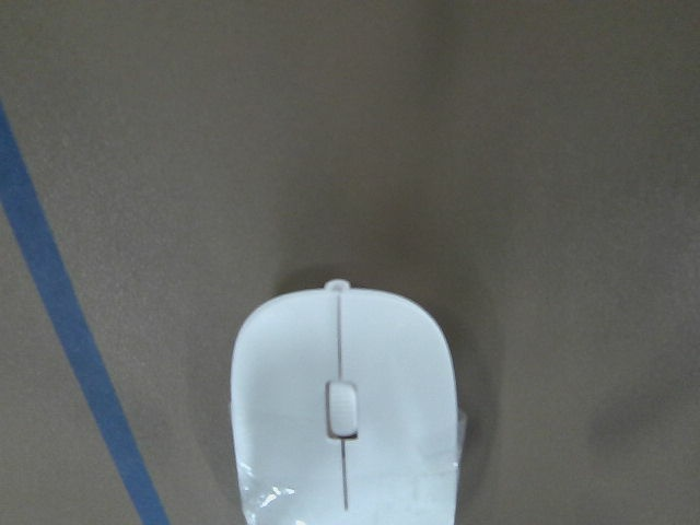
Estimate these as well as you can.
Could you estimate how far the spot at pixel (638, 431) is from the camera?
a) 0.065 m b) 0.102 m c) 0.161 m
c)
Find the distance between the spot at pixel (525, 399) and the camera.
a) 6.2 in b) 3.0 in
a)
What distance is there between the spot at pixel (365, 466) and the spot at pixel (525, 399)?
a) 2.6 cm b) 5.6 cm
b)
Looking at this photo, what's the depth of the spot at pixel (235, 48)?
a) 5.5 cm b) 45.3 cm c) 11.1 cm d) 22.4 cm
c)
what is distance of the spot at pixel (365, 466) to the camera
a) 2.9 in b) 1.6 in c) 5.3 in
c)
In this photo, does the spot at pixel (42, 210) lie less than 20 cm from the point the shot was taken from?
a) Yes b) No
a)
